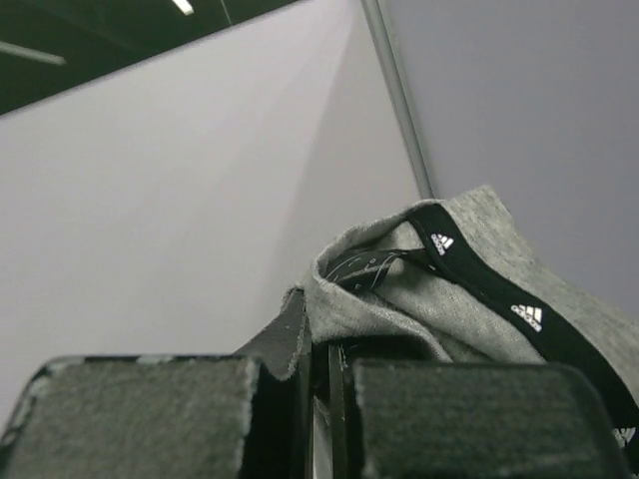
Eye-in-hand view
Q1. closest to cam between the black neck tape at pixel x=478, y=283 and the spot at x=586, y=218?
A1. the black neck tape at pixel x=478, y=283

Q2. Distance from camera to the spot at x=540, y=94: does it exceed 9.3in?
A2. yep

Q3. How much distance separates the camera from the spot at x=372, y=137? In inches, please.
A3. 29.6in

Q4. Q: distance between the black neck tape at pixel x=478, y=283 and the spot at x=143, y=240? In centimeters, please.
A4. 76.6cm

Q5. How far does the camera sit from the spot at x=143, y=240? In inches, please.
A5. 30.4in

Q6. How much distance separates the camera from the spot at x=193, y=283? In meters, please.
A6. 0.813m

